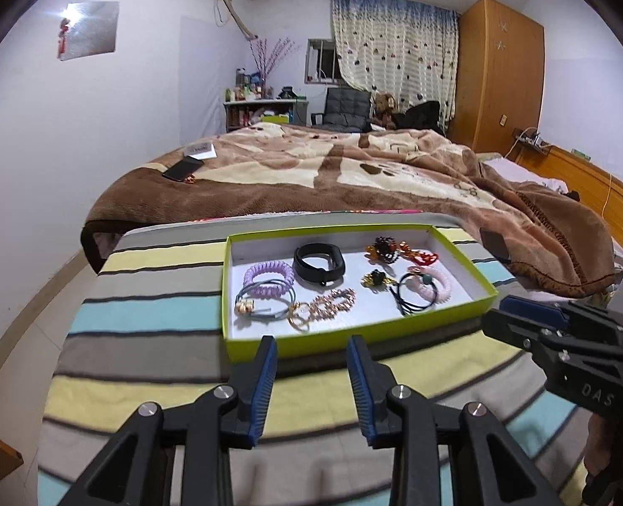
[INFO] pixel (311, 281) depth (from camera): 267 mm
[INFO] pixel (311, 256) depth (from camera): 312 mm
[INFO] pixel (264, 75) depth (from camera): 2272 mm
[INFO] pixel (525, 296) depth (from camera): 270 mm
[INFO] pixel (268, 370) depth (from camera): 94 mm
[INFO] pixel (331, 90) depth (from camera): 2221 mm
